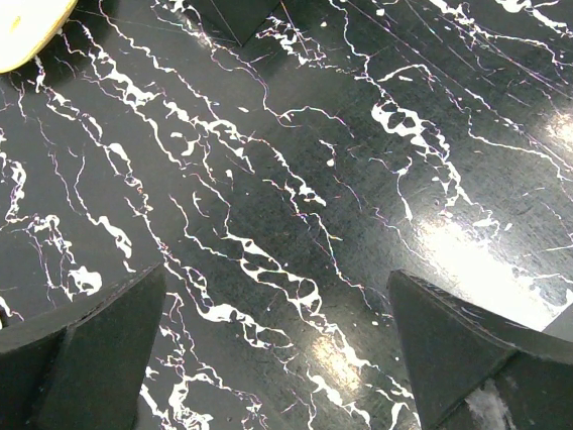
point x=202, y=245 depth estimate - 34.7 cm
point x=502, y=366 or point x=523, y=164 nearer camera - point x=502, y=366
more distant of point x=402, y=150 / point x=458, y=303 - point x=402, y=150
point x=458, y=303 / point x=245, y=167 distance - 26.7 cm
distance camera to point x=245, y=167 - 34.7 cm
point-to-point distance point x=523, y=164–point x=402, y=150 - 8.7 cm
